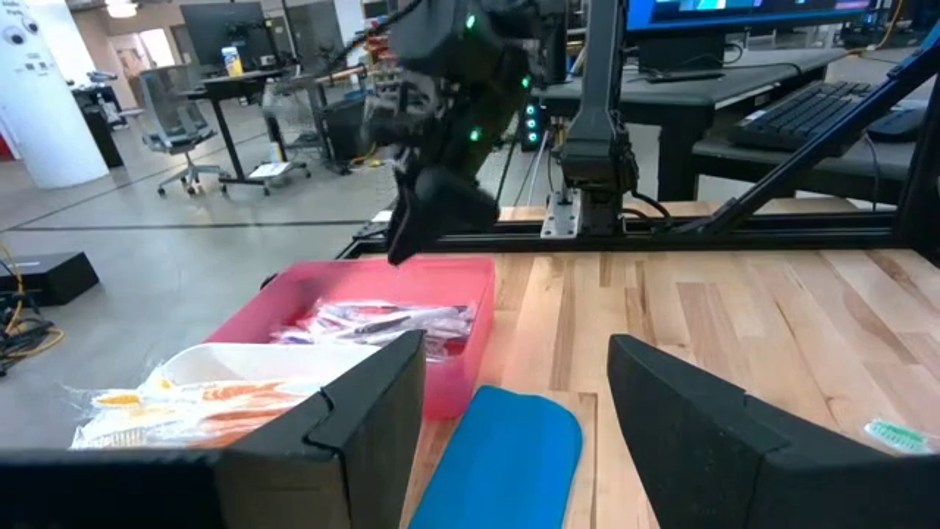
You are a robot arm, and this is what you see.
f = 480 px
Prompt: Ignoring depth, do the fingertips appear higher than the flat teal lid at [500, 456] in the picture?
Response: yes

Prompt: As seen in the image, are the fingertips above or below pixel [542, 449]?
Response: above

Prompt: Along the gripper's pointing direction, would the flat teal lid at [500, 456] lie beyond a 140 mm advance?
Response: yes

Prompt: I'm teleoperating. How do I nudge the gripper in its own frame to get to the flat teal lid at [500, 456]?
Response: right: 9 mm; down: 204 mm; forward: 197 mm

